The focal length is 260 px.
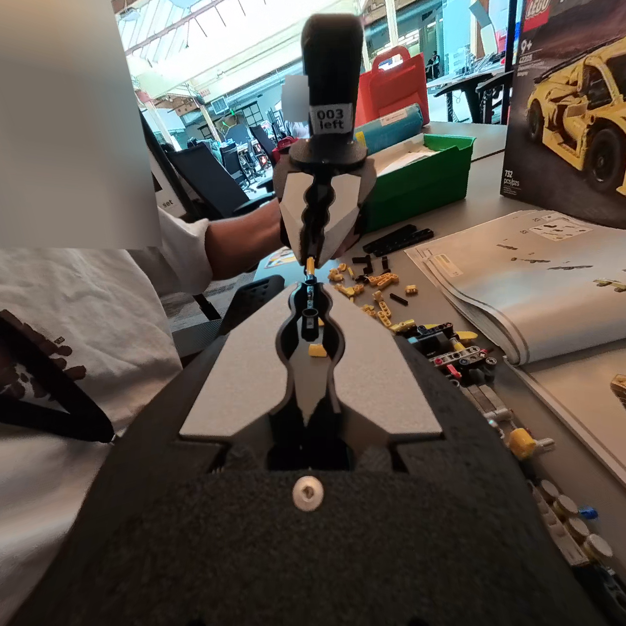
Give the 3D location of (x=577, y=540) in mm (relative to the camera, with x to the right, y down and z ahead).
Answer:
(124, 107, 123)

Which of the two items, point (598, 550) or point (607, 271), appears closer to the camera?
point (598, 550)

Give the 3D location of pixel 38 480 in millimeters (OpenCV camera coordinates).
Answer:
(-188, 115, 180)

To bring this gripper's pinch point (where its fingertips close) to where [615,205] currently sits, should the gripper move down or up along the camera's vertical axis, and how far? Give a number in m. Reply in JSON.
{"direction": "up", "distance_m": 0.111}

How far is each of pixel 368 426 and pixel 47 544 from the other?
0.237m

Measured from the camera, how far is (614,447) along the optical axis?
0.546 feet

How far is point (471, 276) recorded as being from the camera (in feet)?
1.101

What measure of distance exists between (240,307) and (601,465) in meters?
0.421

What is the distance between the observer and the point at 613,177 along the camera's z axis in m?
0.301

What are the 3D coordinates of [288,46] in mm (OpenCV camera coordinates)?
(-443, -4856, 4790)

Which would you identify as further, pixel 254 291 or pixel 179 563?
pixel 254 291

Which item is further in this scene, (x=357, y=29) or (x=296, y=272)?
(x=296, y=272)

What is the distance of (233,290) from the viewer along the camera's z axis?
2227 millimetres

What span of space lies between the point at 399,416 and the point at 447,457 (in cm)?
1.3

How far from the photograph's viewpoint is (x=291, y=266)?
0.545 meters

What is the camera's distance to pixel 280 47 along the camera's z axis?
15.618ft

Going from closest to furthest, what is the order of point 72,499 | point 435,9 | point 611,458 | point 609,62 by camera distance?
point 611,458, point 72,499, point 609,62, point 435,9

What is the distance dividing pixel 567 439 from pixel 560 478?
2.9cm

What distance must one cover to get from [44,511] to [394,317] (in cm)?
34.6

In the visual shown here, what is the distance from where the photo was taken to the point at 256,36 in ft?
14.873

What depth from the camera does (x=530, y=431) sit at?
7.30 inches

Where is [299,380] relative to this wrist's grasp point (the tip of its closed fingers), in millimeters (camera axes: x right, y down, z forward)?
(-15, 93, 149)

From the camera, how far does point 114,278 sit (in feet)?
0.931

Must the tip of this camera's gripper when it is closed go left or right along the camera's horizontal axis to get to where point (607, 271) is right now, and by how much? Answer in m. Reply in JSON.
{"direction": "right", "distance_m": 0.259}

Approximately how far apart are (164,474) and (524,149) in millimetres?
572

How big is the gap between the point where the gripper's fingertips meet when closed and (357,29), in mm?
187

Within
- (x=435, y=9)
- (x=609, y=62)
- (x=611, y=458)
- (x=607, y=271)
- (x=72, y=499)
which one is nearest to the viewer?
(x=611, y=458)
